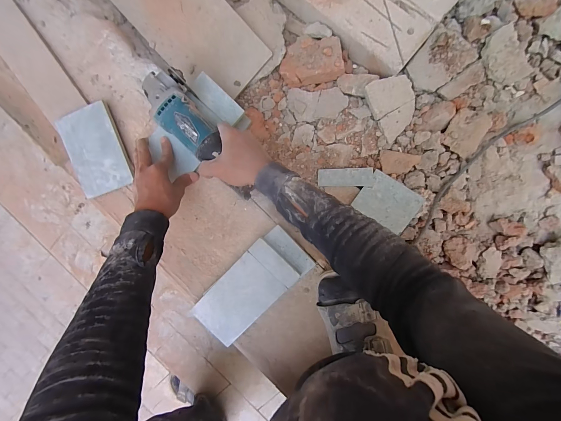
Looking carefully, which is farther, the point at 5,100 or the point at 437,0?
the point at 5,100

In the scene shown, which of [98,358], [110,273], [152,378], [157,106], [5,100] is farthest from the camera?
[152,378]

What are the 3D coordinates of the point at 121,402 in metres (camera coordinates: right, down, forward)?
(-0.146, 0.176, 0.239)

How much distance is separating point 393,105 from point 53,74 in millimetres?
631

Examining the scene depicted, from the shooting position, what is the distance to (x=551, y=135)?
47.5 centimetres

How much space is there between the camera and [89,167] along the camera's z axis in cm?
48.5

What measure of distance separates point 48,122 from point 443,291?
2.308ft

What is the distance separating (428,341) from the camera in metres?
0.21

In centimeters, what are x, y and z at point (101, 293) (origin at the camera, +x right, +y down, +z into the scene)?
(-19.5, 9.1, 28.3)

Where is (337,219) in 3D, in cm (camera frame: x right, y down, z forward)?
(6.6, 1.0, 30.3)

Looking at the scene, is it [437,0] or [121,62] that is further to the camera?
[121,62]

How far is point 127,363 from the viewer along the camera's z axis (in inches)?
10.20

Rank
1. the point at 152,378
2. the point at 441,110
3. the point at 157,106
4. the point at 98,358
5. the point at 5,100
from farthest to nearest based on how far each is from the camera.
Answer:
1. the point at 152,378
2. the point at 5,100
3. the point at 441,110
4. the point at 157,106
5. the point at 98,358

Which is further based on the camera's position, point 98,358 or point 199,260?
point 199,260

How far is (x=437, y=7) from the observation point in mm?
418

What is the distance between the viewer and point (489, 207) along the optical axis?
19.49 inches

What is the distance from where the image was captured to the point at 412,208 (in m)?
0.46

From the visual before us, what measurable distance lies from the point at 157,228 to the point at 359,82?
41.7 centimetres

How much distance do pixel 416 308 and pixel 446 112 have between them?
0.38 meters

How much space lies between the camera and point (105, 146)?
48.0cm

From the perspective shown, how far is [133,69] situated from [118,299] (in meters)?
0.42

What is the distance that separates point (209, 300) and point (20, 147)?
69.1 centimetres

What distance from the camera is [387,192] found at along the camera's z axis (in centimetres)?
47.5
